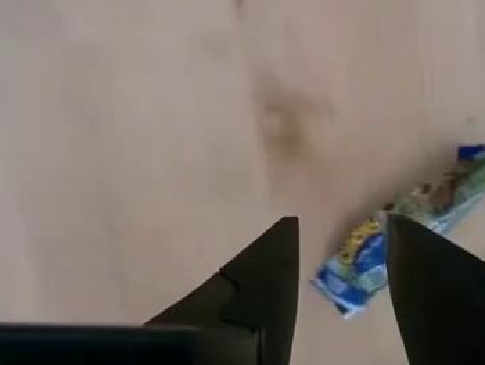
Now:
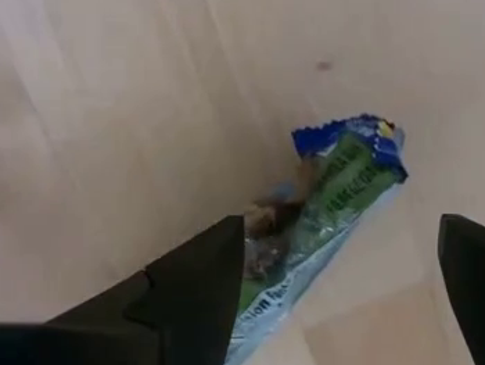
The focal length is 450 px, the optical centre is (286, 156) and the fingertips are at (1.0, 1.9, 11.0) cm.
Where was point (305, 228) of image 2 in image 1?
[459, 195]
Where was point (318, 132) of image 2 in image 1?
[471, 148]
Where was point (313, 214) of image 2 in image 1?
[463, 189]
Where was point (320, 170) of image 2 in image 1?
[470, 167]
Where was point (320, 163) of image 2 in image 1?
[470, 163]
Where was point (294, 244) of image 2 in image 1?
[450, 202]
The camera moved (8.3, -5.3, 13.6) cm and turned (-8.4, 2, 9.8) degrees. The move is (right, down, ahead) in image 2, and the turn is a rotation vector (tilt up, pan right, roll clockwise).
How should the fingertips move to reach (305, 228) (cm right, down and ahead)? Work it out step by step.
Match in image 1: (459, 195)
Lens distortion: small
Corrected for the turn = (459, 195) rotated by (8.4, -2, -9.8) degrees = (440, 101)
Parallax in x = 440 - 305 = 135 px
Pixels from centre = 440 - 286 = 154 px
Depth = (focal length * move right - pixels from centre * move ahead) / parallax = (450 * 8.3 - 154 * 13.6) / 135 = (3735 - 2094.4) / 135 = 1640.6 / 135 = 12.2 cm
Right of the camera = (x - centre x) * depth / focal length = (305 - 286) * 12.2 / 450 = 0.5 cm
Down from the camera = (y - centre y) * depth / focal length = (228 - 156) * 12.2 / 450 = 2.0 cm
Offset = (right, down, depth) - fingertips = (0.5, 2.0, 12.2) - (1.0, 1.9, 11.0) = (-0.5, 0.1, 1.2) cm
If I closed now, would that point be between the fingertips? maybe
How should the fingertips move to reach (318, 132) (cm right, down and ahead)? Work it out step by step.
Match in image 1: (471, 148)
Lens distortion: small
Corrected for the turn = (471, 148) rotated by (8.4, -2, -9.8) degrees = (446, 52)
Parallax in x = 446 - 318 = 128 px
Pixels from centre = 446 - 286 = 160 px
Depth = (focal length * move right - pixels from centre * move ahead) / parallax = (450 * 8.3 - 160 * 13.6) / 128 = (3735 - 2176) / 128 = 1559 / 128 = 12.2 cm
Right of the camera = (x - centre x) * depth / focal length = (318 - 286) * 12.2 / 450 = 0.9 cm
Down from the camera = (y - centre y) * depth / focal length = (132 - 156) * 12.2 / 450 = -0.7 cm
Offset = (right, down, depth) - fingertips = (0.9, -0.7, 12.2) - (1.0, 1.9, 11.0) = (-0.1, -2.6, 1.2) cm
If I closed now, would that point be between the fingertips? no
